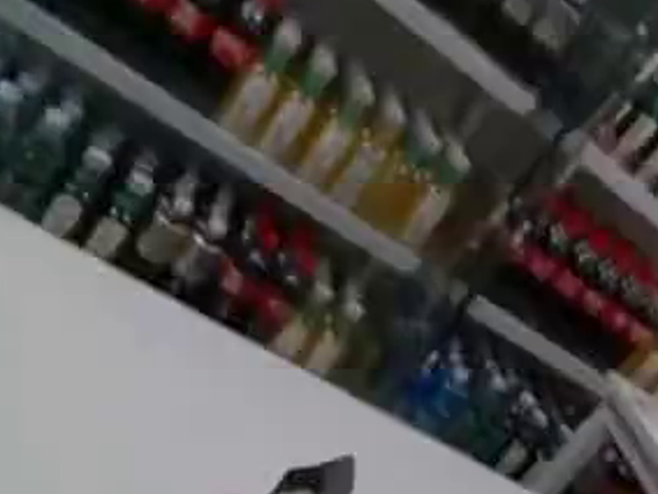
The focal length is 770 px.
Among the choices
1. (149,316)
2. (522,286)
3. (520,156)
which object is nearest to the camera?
(149,316)

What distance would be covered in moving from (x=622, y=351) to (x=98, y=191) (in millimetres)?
1063

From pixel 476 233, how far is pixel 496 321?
0.24 m

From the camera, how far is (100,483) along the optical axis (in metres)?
0.40

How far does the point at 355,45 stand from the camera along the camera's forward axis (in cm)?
158.0

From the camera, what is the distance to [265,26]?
4.234ft

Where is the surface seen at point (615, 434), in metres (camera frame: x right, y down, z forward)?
(0.513, 0.337, 1.295)

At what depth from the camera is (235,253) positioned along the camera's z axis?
4.589ft

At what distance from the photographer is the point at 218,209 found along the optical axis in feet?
4.68

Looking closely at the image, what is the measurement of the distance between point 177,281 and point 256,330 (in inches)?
6.54

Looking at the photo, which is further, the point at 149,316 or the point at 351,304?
the point at 351,304

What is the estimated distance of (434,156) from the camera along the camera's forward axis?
53.44 inches

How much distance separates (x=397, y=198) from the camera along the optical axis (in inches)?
54.46

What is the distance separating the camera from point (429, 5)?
133.4cm

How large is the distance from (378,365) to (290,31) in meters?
0.60

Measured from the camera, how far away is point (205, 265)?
1382 millimetres

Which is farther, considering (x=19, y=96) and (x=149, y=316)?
(x=19, y=96)

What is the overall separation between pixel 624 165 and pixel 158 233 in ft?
2.84

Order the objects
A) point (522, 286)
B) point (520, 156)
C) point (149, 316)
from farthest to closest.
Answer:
point (522, 286), point (520, 156), point (149, 316)

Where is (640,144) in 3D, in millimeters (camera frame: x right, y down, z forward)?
(602, -199, 1410)

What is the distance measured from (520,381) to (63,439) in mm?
1344

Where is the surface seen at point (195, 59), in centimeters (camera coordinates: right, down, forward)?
(-20.7, -30.4, 132.2)
